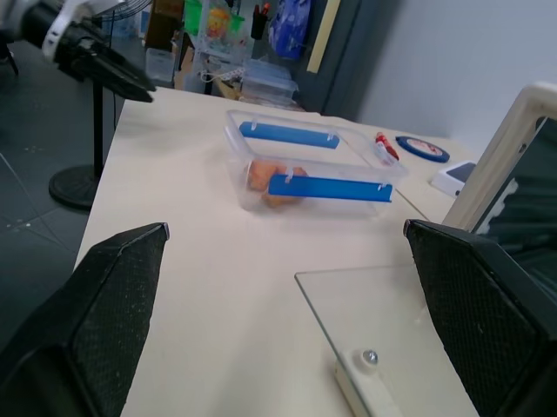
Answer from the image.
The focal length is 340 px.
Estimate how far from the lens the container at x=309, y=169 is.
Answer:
about 33.3 cm
